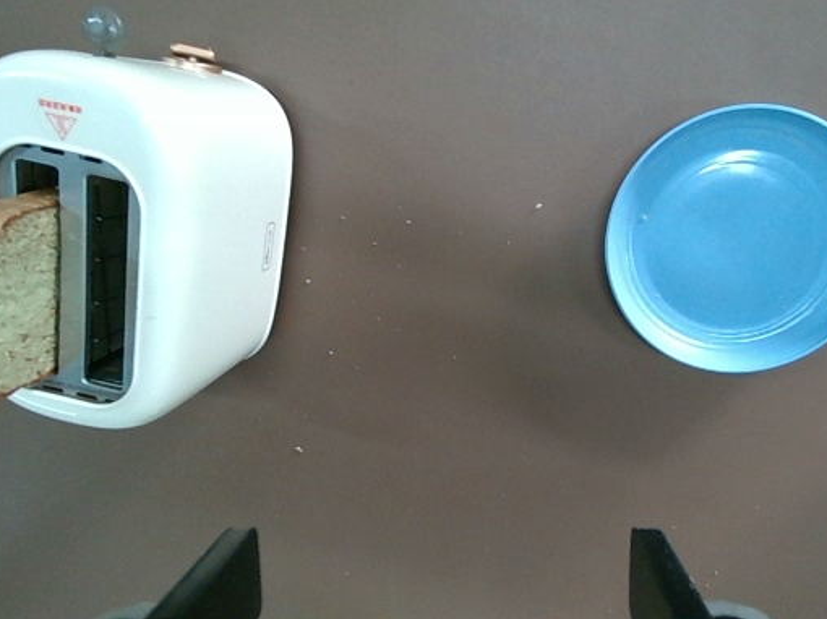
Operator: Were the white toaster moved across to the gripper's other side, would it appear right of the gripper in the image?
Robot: yes
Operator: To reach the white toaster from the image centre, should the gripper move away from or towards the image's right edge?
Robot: away from
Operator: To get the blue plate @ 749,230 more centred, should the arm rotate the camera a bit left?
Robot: no
